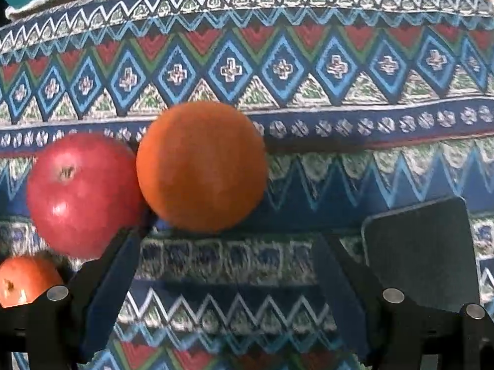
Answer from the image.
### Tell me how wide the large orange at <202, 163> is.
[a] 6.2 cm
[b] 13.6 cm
a

